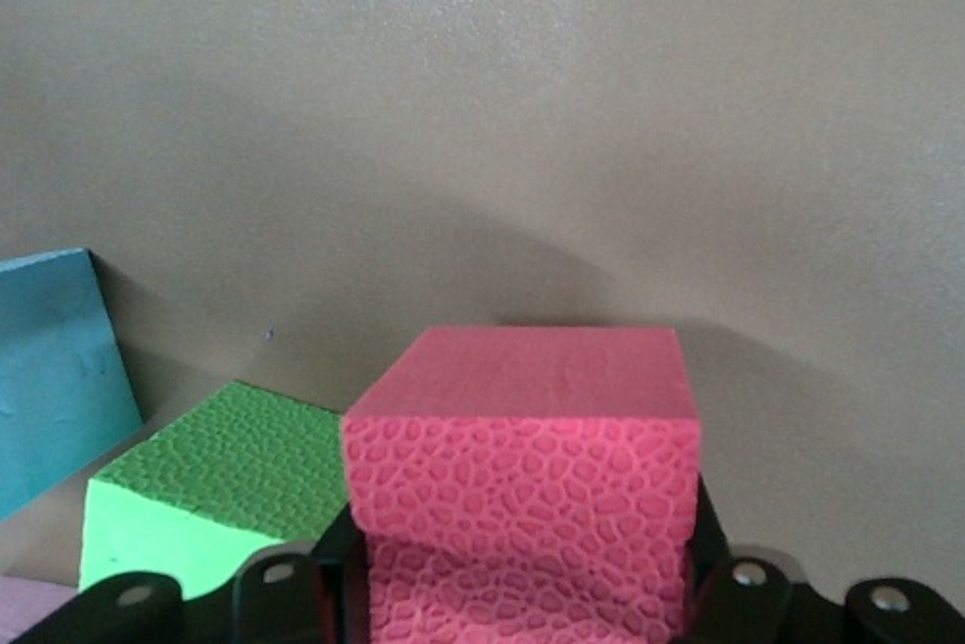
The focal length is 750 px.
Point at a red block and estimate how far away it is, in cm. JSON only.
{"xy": [521, 471], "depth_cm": 12.7}
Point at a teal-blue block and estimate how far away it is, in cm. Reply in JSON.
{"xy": [29, 373], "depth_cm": 19.8}
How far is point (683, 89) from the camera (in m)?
0.194
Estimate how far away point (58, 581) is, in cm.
25.1
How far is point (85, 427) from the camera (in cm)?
21.3
